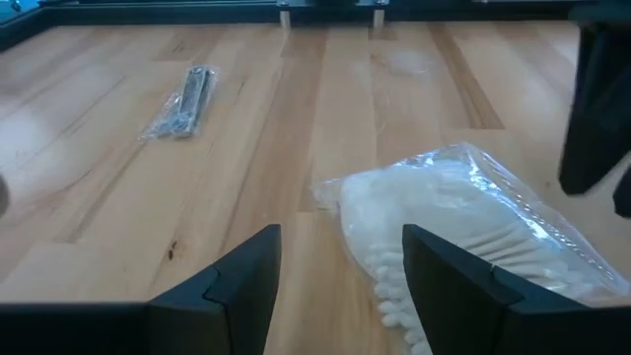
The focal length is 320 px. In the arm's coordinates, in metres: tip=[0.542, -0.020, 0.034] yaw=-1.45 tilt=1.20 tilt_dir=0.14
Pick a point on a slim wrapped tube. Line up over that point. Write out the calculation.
Slim wrapped tube: pixel (182, 102)
Spot straight below the gripper: (346, 294)
Offset right in the image ≈ -0.117 m
Offset up in the image ≈ 0.157 m
Image right, in the arm's axes = (cos(yaw), sin(yaw)) = (cos(-1.45), sin(-1.45)) = (0.121, -0.993)
Image up, in the arm's axes = (-sin(yaw), cos(yaw)) = (0.993, 0.121)
Move = offset right * image right + offset up * image up = -0.117 * (0.121, -0.993) + 0.157 * (0.993, 0.121) = (0.142, 0.135) m
Goal = tip + move = (0.542, -0.020) + (0.142, 0.135) = (0.684, 0.115) m
Distance to move = sqrt(0.142^2 + 0.135^2) = 0.196 m
Lined up to begin with (within 0.02 m)? 0.196 >= 0.02, so no
